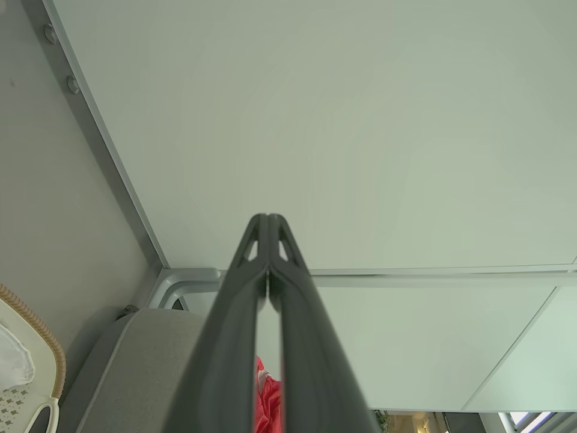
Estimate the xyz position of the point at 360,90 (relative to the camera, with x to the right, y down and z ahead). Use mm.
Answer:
(134, -236, 556)

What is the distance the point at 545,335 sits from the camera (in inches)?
40.84

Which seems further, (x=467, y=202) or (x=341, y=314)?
(x=341, y=314)

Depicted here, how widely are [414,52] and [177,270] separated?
822 mm

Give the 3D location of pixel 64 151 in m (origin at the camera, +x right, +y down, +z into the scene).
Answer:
(-0.480, -0.139, 0.574)

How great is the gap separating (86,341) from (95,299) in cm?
9.5

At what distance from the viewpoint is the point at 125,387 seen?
1.684 ft

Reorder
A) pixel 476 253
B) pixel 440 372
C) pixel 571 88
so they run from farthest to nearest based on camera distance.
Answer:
1. pixel 440 372
2. pixel 476 253
3. pixel 571 88

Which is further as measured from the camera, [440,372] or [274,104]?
[440,372]

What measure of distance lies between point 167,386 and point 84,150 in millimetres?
545

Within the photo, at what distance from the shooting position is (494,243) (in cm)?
79.6

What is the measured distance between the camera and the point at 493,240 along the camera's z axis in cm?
79.0

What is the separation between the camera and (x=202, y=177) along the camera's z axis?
68.3cm

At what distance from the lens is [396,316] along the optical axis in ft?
3.286

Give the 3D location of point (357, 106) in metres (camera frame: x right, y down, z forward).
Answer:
(0.133, -0.212, 0.576)

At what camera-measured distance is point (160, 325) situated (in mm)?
619

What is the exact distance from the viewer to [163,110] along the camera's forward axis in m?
0.578

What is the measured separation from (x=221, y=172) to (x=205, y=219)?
0.157 meters

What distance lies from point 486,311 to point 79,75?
1257mm

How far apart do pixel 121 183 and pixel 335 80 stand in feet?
2.024

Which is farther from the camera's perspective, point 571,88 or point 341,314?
point 341,314

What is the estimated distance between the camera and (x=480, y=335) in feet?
3.448

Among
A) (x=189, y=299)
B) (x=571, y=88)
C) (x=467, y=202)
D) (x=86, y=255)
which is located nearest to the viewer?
(x=571, y=88)
